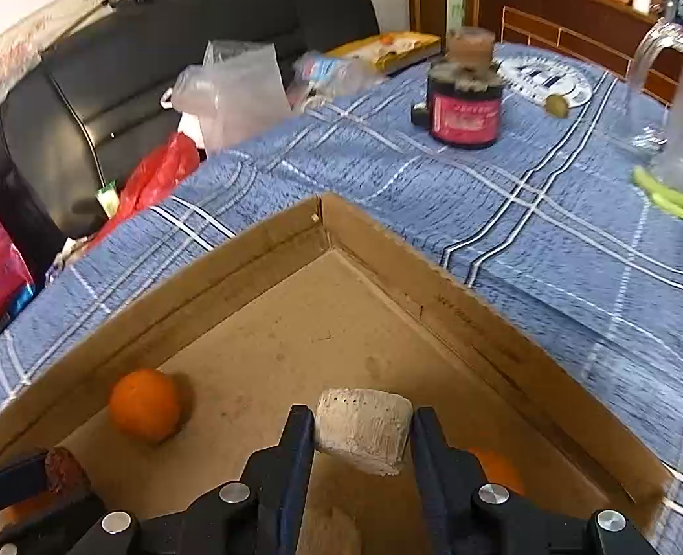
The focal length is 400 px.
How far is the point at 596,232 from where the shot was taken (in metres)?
0.216

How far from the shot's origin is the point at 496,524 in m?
0.064

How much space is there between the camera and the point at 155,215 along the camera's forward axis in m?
0.250

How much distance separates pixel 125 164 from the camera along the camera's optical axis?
82.1 centimetres

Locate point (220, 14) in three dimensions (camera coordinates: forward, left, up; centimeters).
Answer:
(81.2, 30.8, 66.9)

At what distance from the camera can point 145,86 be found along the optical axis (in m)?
0.789

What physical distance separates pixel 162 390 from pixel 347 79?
80.4cm

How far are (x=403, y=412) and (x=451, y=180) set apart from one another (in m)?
0.181

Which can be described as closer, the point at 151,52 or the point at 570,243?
the point at 570,243

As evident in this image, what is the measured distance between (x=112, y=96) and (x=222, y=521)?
38.94 inches

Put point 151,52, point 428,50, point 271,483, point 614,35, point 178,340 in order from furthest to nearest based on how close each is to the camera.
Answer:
point 428,50 > point 151,52 > point 614,35 > point 178,340 > point 271,483

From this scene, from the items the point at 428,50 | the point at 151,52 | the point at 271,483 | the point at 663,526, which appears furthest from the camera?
the point at 428,50

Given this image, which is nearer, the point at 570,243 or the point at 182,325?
the point at 182,325

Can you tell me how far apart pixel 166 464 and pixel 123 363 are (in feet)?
0.180

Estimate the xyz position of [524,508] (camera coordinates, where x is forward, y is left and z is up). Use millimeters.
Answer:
(67, -38, -48)

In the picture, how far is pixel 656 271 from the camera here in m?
0.189

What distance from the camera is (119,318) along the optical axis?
0.164m

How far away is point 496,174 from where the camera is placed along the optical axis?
25.1cm

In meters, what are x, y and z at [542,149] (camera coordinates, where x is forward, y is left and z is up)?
(0.275, -0.157, 0.105)

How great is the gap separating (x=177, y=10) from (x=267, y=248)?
93.8cm

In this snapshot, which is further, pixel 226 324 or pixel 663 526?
pixel 226 324

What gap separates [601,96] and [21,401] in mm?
541

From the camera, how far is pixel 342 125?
0.297m
